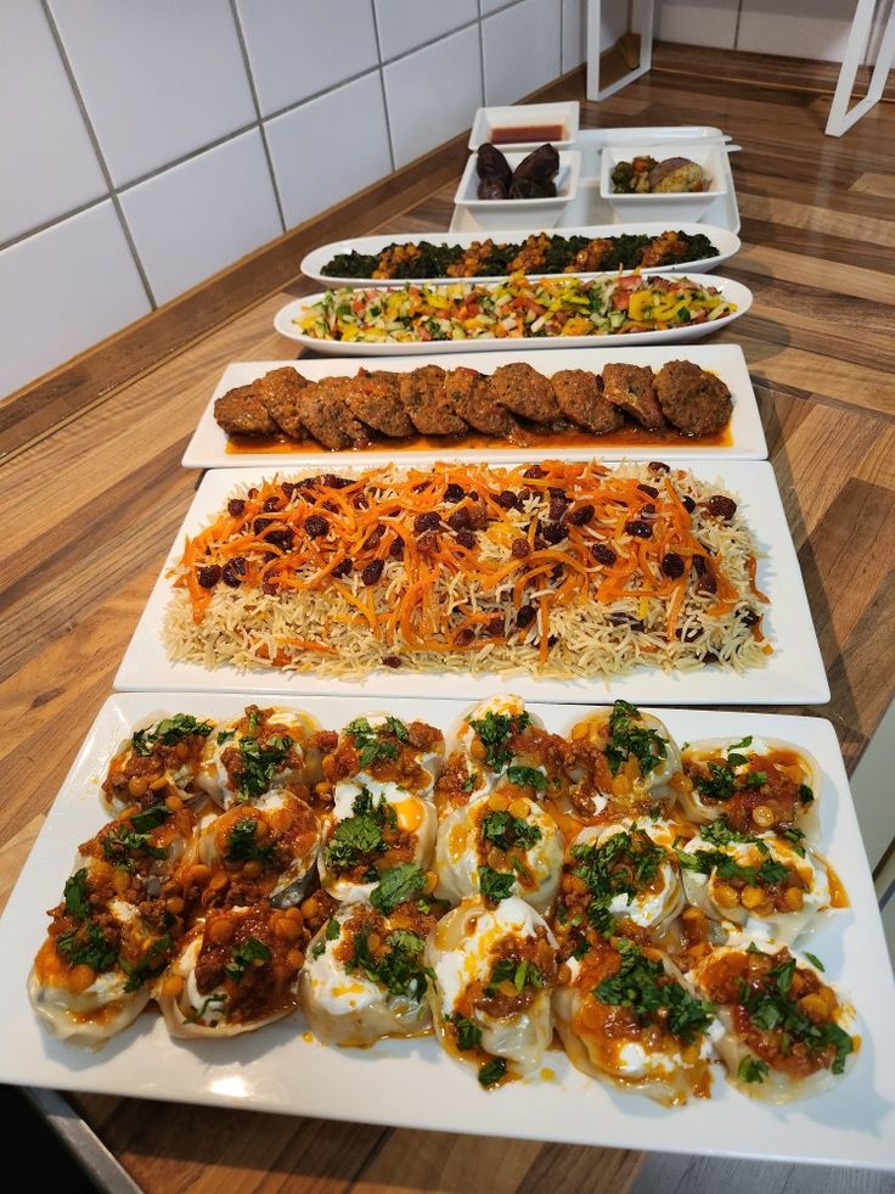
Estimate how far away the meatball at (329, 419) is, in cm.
61.8
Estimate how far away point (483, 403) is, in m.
0.612
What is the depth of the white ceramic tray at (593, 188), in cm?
85.6
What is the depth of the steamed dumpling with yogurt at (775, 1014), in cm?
33.9
